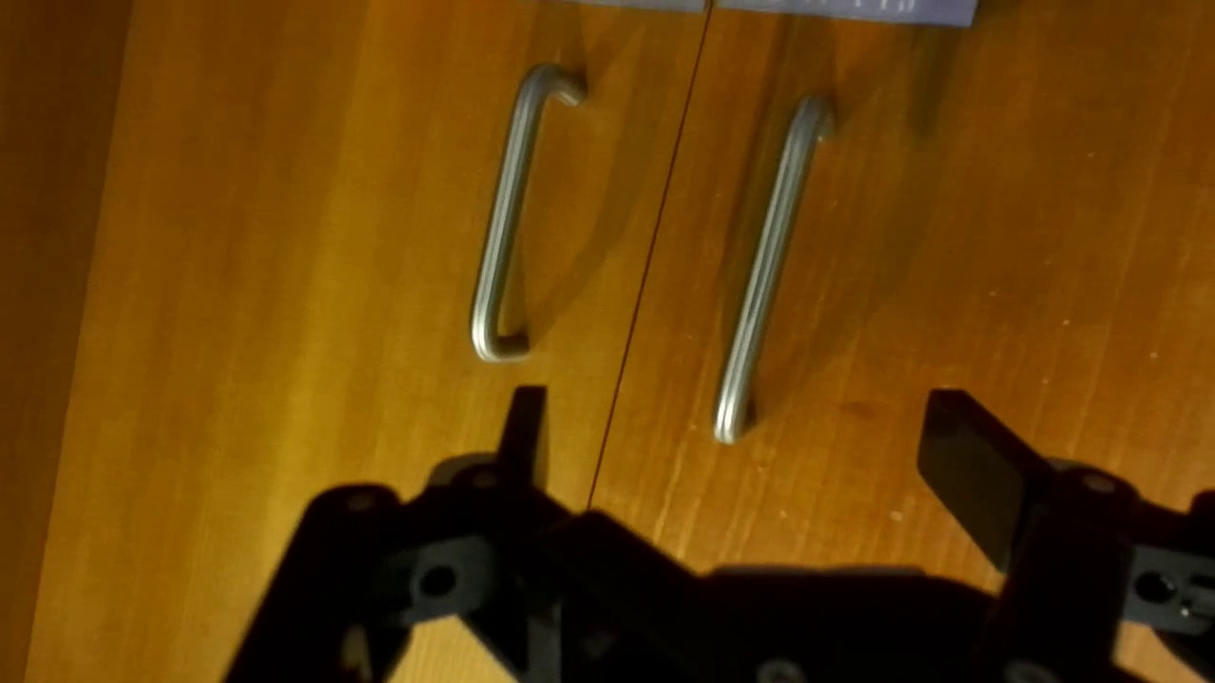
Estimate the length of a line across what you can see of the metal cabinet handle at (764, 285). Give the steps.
True size ≈ 10.0 cm
Edges: (720, 441), (819, 97)
Apparent size = √((819 − 720)² + (441 − 97)²) = 358 px
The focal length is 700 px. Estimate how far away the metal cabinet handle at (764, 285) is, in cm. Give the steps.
Distance = focal length × true size / apparent size = 700 × 10.0 / 358 = 19.6 cm
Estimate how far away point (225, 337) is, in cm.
32.1
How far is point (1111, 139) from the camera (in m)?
0.188
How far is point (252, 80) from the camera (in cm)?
31.3
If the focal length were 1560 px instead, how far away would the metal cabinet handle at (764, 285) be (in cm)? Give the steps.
Distance = focal length × true size / apparent size = 1560 × 10.0 / 358 = 43.6 cm
